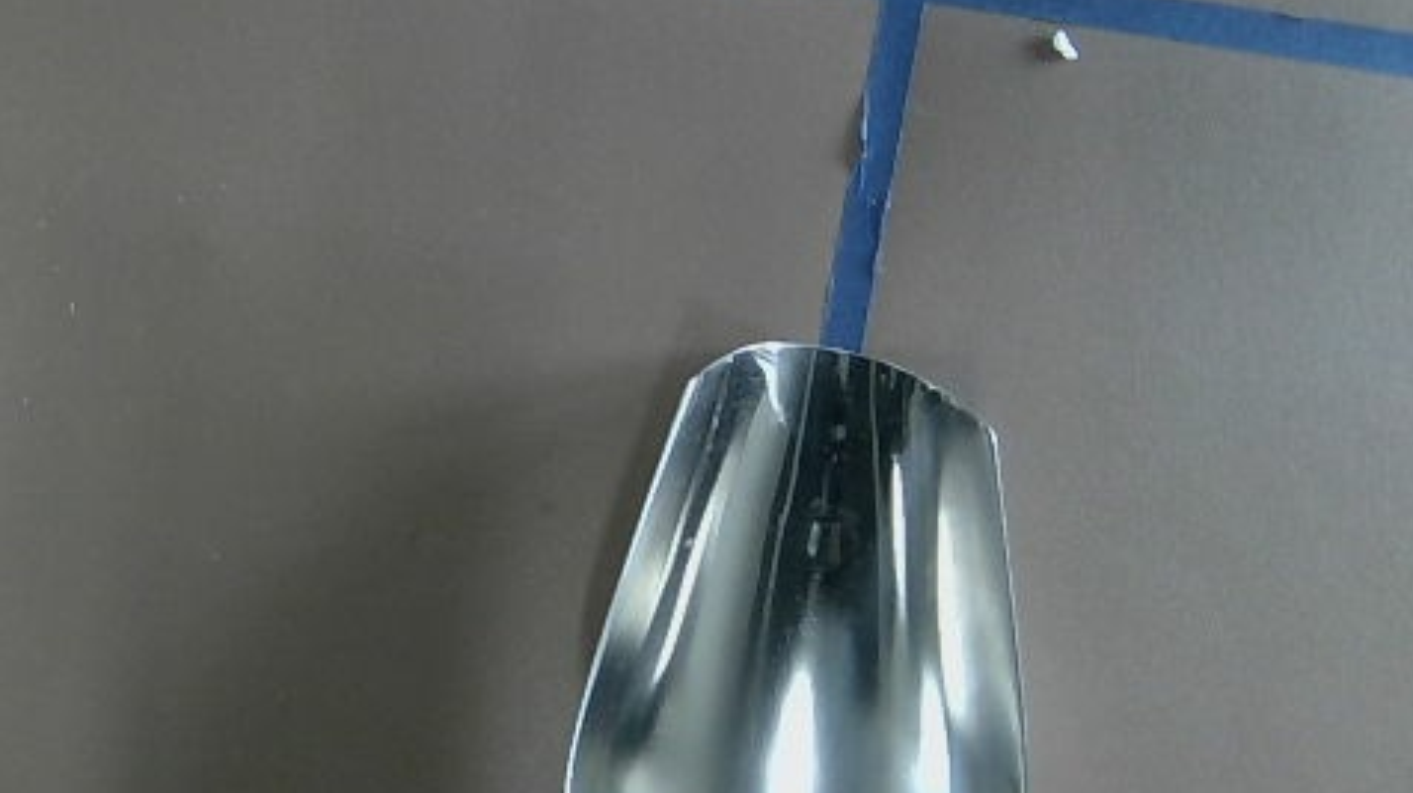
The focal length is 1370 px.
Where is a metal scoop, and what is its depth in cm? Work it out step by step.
Location: (797, 752)
Opposite edges: (583, 702), (1019, 702)
Size in the image = 1019 - 583 = 436 px
Physical size ~ 9.7 cm
Distance = focal length * physical size / size in the image = 1370 * 9.7 / 436 = 30.5 cm
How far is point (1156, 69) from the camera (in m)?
0.32
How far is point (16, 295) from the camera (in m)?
0.34
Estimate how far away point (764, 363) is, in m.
0.32
